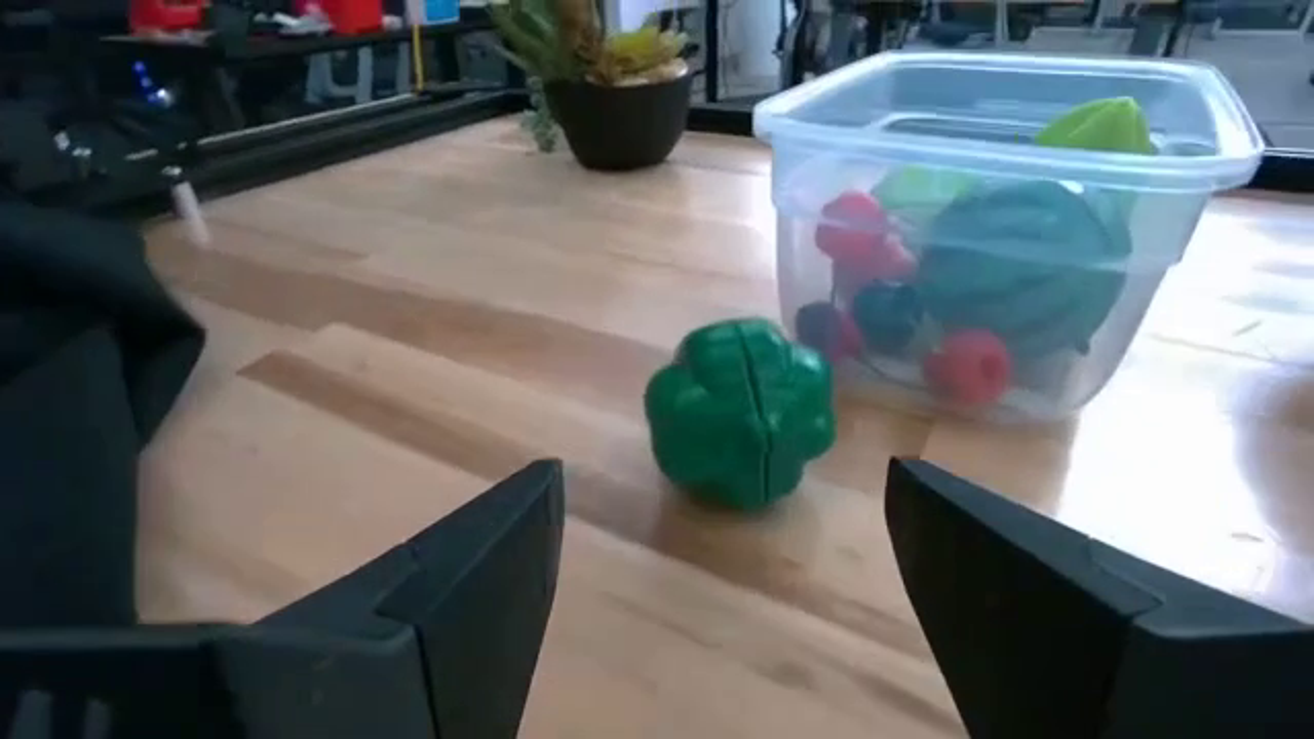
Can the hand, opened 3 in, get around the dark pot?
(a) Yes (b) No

(a) Yes

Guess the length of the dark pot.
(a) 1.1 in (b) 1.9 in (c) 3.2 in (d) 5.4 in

(c) 3.2 in

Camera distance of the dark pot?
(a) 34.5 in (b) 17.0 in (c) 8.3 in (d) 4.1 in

(b) 17.0 in

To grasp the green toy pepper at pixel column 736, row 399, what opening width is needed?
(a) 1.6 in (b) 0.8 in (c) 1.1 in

(a) 1.6 in

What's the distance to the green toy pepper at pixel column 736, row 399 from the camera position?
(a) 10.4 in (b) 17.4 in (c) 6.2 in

(c) 6.2 in

